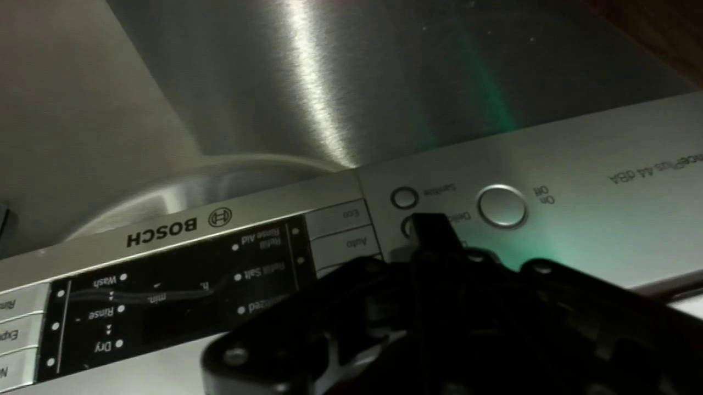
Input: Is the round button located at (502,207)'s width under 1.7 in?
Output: yes
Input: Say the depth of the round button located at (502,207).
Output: ~7.2 in
